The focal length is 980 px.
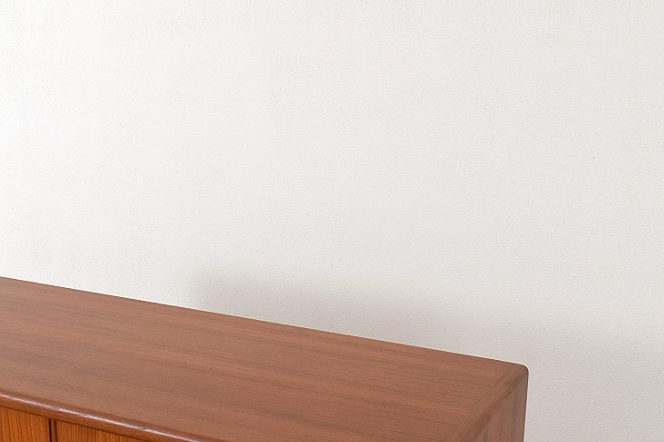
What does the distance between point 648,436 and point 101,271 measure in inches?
52.5

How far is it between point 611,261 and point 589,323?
138mm

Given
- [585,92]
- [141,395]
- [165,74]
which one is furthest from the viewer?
[165,74]

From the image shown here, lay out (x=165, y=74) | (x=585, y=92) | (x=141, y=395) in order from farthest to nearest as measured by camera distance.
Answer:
(x=165, y=74), (x=585, y=92), (x=141, y=395)

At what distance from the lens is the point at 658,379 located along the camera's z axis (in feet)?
6.48

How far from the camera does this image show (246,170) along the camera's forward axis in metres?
2.24

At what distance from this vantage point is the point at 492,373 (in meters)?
1.56

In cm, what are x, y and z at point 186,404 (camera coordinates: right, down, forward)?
(-21, 27, 142)

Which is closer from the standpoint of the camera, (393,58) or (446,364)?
(446,364)

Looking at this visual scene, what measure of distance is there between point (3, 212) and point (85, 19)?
1.94 ft

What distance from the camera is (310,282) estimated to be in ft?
7.32

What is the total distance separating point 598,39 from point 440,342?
693mm

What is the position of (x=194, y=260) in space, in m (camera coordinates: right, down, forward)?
(-0.33, 0.09, 2.35)

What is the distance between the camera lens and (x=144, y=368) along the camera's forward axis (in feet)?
5.09

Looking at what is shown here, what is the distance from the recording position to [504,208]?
2.02 m

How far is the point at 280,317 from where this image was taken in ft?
7.51

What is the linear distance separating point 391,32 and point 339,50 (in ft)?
0.40

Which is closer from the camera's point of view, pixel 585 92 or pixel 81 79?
pixel 585 92

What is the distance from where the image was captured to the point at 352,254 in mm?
2177

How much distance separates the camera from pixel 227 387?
4.87 feet

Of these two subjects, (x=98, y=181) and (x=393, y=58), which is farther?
(x=98, y=181)

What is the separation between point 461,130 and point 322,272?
454mm

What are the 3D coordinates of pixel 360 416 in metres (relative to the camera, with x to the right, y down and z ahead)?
(0.04, 0.28, 1.40)
